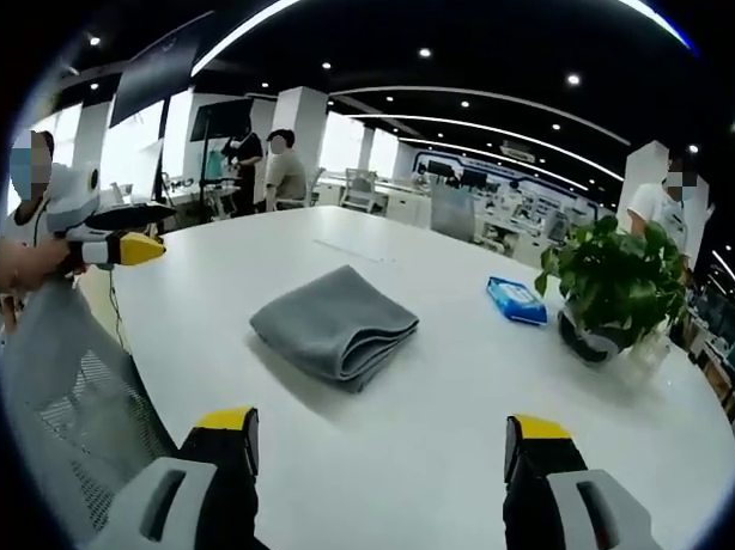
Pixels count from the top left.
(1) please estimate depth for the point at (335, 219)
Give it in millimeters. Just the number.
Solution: 1099
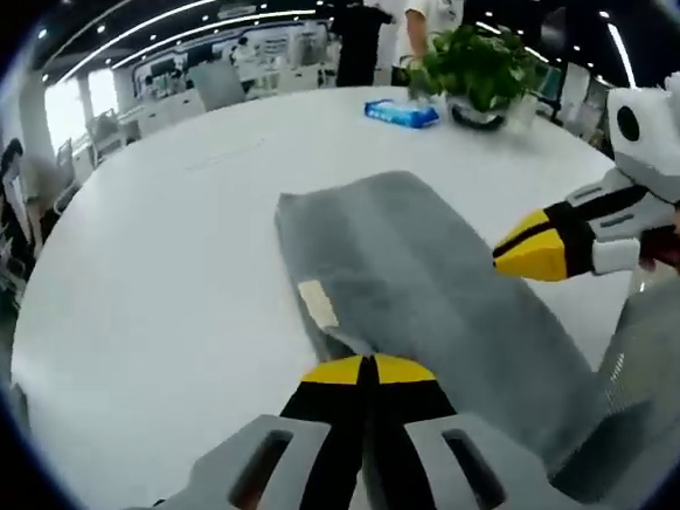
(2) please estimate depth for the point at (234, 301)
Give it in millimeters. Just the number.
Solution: 193
